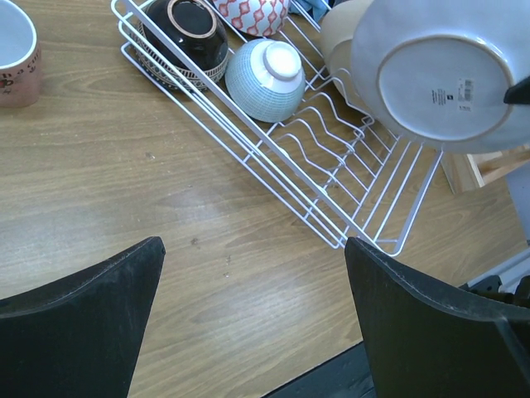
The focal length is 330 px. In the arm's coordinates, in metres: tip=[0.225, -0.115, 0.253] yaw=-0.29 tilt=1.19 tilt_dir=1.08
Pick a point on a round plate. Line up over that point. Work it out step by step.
Round plate: pixel (436, 64)
Spot straight below the gripper: (163, 272)
Gap right in the picture: about 0.193 m
Gap up in the picture: about 0.181 m
Picture right, in the arm's axes = (cos(yaw), sin(yaw)) = (cos(-0.29), sin(-0.29)) = (0.958, -0.286)
Picture up, in the arm's axes = (-sin(yaw), cos(yaw)) = (0.286, 0.958)
Move = gap right * picture right + gap up * picture up = 0.193 * (0.958, -0.286) + 0.181 * (0.286, 0.958) = (0.237, 0.118) m
Goal = tip + move = (0.225, -0.115) + (0.237, 0.118) = (0.462, 0.003) m
Length of the move = sqrt(0.237^2 + 0.118^2) = 0.265 m
Already lined up (within 0.02 m)? 0.265 >= 0.02, so no
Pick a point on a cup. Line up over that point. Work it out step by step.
Cup: pixel (21, 68)
Spot straight below the gripper: (163, 272)
Gap right in the picture: about -0.138 m
Gap up in the picture: about 0.152 m
Picture right, in the arm's axes = (cos(yaw), sin(yaw)) = (cos(-0.29), sin(-0.29)) = (0.958, -0.286)
Picture up, in the arm's axes = (-sin(yaw), cos(yaw)) = (0.286, 0.958)
Move = gap right * picture right + gap up * picture up = -0.138 * (0.958, -0.286) + 0.152 * (0.286, 0.958) = (-0.089, 0.185) m
Goal = tip + move = (0.225, -0.115) + (-0.089, 0.185) = (0.136, 0.070) m
Length of the move = sqrt((-0.089)^2 + 0.185^2) = 0.205 m
Already lined up (within 0.02 m)? 0.205 >= 0.02, so no
